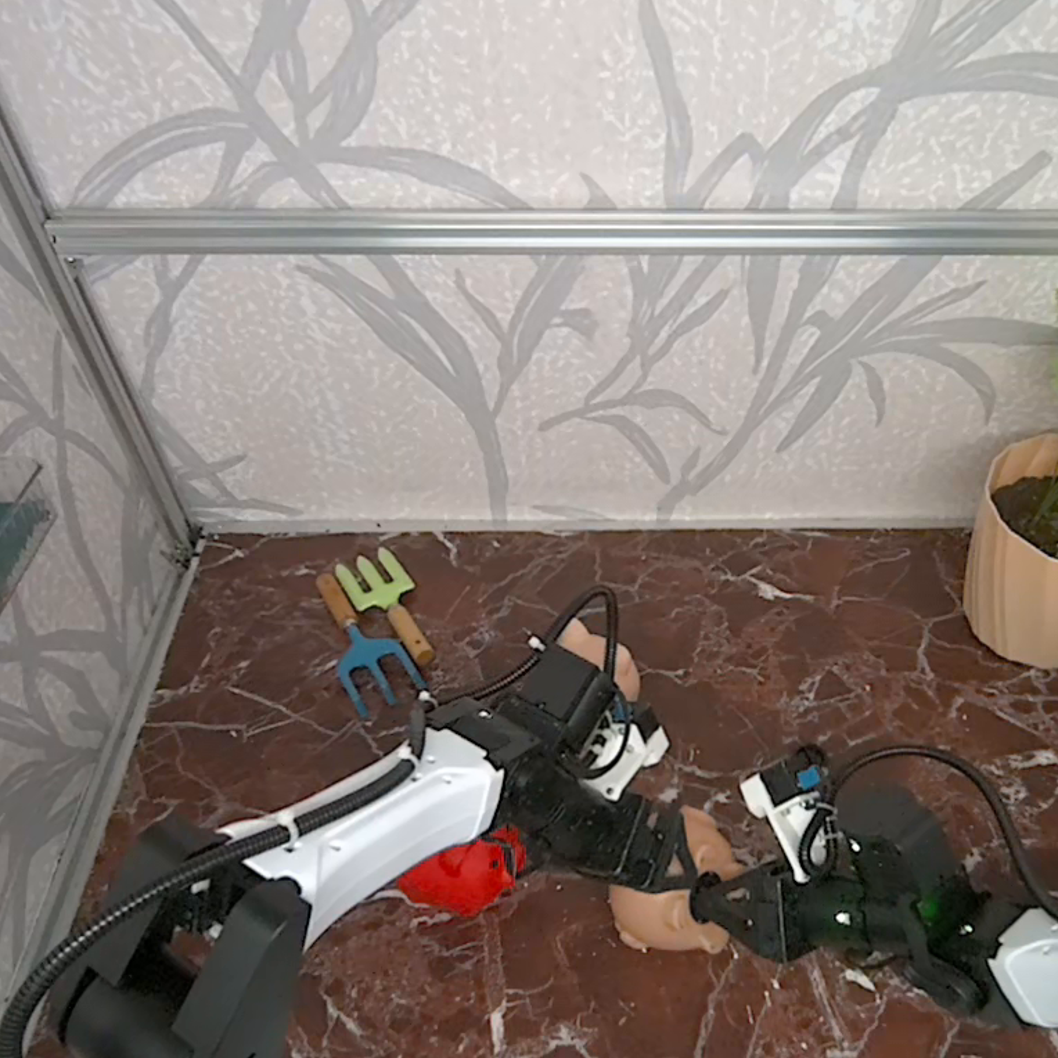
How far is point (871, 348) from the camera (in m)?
1.087
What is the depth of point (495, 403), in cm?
114.2
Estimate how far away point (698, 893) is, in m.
0.833
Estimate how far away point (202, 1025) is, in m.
0.454
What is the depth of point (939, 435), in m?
1.178
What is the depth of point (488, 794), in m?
0.620
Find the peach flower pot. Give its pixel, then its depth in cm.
(1029, 601), 100.4 cm
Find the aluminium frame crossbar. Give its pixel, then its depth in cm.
(82, 237), 94.9 cm
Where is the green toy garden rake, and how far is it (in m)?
(388, 593), 1.155 m
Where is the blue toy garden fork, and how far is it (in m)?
(359, 652), 1.100 m
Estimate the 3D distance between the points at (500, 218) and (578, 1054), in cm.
75.4
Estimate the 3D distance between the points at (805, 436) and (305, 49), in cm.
63.5
